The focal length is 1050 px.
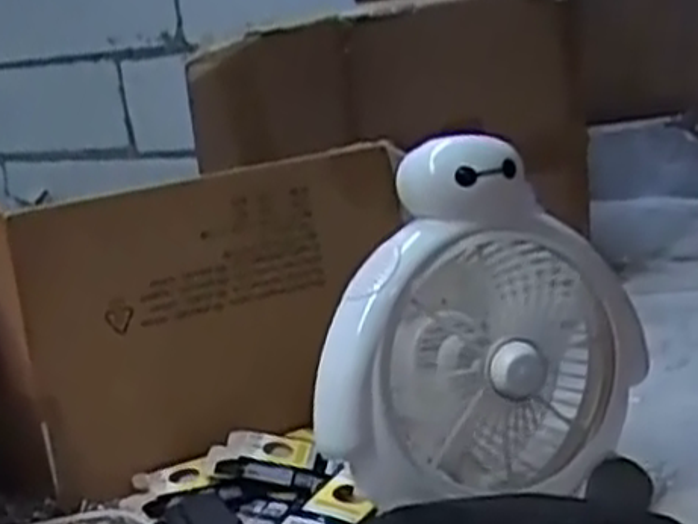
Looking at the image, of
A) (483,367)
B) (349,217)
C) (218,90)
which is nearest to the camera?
(483,367)

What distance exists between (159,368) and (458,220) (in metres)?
0.310

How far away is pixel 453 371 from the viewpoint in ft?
2.436

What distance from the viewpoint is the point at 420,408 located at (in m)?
0.768

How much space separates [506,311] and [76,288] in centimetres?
33.7

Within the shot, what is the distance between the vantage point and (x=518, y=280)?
0.793m

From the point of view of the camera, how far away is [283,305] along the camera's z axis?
3.047 ft

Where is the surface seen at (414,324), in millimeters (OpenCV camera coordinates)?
(45, 44, 741)

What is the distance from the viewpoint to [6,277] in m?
0.813

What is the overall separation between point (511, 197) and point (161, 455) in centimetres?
38.0

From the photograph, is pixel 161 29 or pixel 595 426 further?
pixel 161 29

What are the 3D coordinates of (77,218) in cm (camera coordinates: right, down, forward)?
(-21.0, -3.4, 79.8)

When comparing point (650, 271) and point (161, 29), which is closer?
point (650, 271)

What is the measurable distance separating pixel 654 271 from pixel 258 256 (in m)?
0.667

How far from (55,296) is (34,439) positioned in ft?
0.420

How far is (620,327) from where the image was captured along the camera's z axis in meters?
0.784

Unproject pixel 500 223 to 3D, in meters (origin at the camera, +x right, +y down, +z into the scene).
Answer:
(0.102, -0.026, 0.724)

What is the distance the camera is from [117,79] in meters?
2.378

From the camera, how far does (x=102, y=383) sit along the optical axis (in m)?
0.858

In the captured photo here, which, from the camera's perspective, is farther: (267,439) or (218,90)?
(218,90)

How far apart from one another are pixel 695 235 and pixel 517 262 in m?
0.815

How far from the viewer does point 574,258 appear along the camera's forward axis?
75.4 cm

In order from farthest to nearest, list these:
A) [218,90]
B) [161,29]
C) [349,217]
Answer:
[161,29], [218,90], [349,217]
